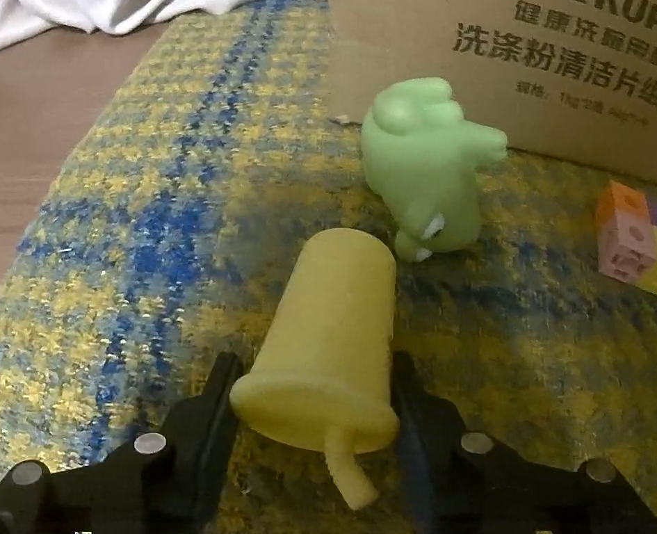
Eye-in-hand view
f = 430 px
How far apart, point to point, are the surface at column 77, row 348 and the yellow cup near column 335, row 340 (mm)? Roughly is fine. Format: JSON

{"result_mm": 95}

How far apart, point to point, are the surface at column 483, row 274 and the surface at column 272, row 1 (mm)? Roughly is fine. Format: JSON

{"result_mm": 303}

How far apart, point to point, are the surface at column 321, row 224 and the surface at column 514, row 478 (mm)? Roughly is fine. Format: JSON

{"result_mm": 116}

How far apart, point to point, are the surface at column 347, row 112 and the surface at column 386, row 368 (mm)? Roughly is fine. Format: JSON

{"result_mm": 131}

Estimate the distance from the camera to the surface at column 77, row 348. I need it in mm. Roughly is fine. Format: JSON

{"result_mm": 128}

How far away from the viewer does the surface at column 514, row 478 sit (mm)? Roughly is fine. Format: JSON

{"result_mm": 68}

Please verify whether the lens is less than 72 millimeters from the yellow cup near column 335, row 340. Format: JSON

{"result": false}

